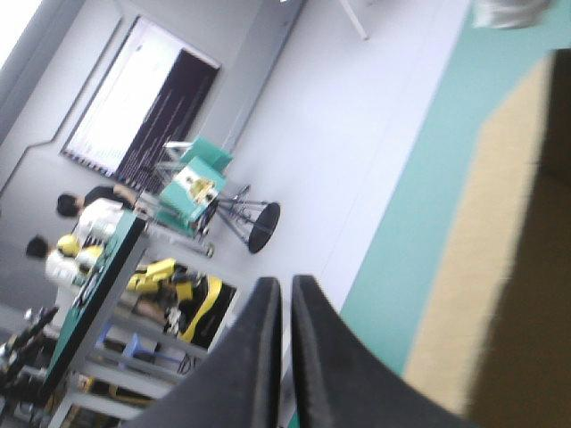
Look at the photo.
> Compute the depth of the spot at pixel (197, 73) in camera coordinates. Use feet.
In this image, the depth of the spot at pixel (197, 73) is roughly 14.6 feet.
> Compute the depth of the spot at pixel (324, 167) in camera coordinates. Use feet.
In this image, the depth of the spot at pixel (324, 167) is roughly 9.6 feet.
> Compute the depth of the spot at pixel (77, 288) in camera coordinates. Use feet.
In this image, the depth of the spot at pixel (77, 288) is roughly 6.9 feet.
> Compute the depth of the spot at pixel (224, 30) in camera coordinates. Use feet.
In this image, the depth of the spot at pixel (224, 30) is roughly 14.6 feet.
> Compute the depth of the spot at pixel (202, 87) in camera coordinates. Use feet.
In this image, the depth of the spot at pixel (202, 87) is roughly 14.7 feet.
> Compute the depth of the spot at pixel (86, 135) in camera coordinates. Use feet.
In this image, the depth of the spot at pixel (86, 135) is roughly 14.0 feet.
